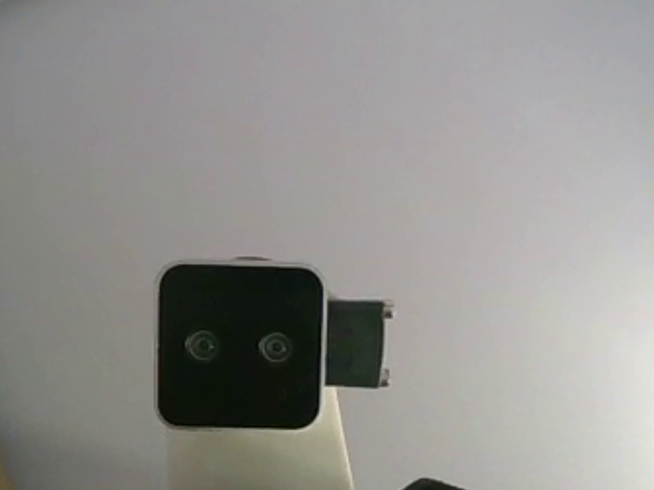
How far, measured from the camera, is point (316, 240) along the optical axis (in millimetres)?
768

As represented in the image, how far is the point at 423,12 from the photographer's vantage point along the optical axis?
31.33 inches

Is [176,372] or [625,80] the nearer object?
[176,372]

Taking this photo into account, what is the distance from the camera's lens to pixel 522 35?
0.790 m

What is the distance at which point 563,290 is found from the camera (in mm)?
756

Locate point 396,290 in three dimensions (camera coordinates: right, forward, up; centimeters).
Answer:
(6.7, 76.0, -4.6)

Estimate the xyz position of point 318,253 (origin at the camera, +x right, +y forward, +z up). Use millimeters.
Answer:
(-10, 766, -10)

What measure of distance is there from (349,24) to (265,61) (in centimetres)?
9.1

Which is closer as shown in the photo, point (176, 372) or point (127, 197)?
point (176, 372)

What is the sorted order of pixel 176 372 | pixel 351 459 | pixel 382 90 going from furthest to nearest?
1. pixel 382 90
2. pixel 351 459
3. pixel 176 372

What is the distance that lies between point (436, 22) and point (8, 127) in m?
0.450

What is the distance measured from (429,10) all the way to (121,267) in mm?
401

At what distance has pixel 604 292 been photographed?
0.755 m

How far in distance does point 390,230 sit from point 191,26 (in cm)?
29.2

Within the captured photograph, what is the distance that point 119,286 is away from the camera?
0.764m

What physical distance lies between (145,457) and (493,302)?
0.379 metres

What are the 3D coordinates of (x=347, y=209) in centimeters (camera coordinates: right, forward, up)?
(1.9, 77.2, 3.4)

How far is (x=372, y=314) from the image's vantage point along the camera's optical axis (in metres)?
0.193

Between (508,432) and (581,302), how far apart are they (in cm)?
14.4

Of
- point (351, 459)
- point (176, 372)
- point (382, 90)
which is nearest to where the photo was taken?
point (176, 372)

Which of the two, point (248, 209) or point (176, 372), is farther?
point (248, 209)

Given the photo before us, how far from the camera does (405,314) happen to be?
75.6cm

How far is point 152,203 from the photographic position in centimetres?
77.6
